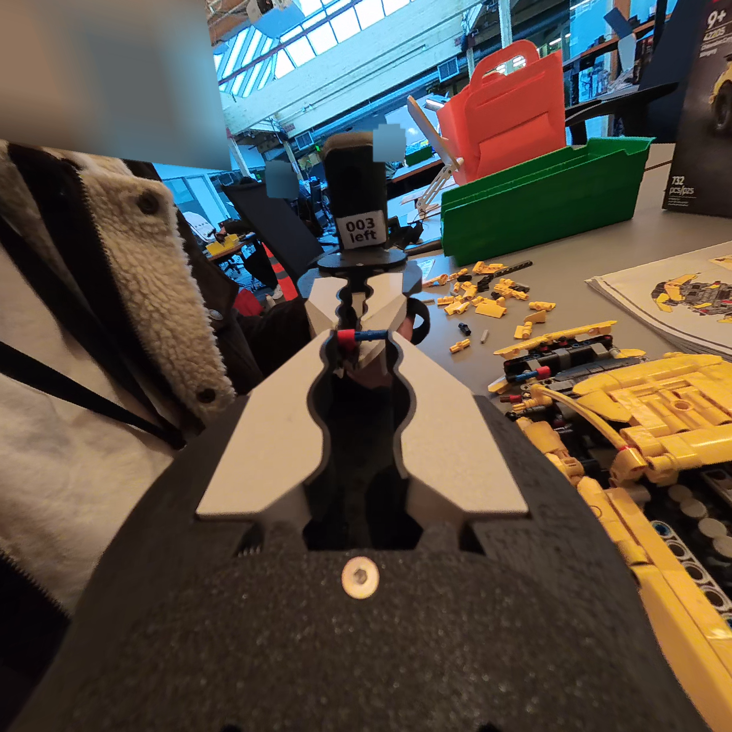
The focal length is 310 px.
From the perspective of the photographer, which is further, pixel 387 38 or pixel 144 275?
pixel 387 38

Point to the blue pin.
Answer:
[370, 334]

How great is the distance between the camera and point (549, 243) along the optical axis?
51.2 centimetres

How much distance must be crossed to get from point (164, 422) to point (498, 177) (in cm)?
72.5

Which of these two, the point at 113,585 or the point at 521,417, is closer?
the point at 113,585

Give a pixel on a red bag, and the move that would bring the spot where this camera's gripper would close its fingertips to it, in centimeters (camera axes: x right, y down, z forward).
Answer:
(511, 114), offset (40.4, -68.2, 70.0)

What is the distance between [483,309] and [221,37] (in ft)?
19.171

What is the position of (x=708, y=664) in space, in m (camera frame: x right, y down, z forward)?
(0.105, 0.092, 0.094)

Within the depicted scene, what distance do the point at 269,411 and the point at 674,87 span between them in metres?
1.292

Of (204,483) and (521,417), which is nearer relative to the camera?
(204,483)

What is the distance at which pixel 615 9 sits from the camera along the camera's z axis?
234.7 cm

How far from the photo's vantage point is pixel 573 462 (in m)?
0.166

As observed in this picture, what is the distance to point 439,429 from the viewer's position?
0.270 ft

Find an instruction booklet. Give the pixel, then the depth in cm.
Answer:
(673, 301), 29.2 cm

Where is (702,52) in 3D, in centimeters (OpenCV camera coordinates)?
(39.4, -36.6, 35.9)

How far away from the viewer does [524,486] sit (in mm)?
68

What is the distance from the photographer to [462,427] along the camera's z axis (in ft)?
0.272

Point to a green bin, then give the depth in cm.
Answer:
[546, 198], 46.9 cm

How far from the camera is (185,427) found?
0.881 feet

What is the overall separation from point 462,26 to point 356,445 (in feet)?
24.563

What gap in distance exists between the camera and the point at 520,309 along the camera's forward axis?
1.246ft
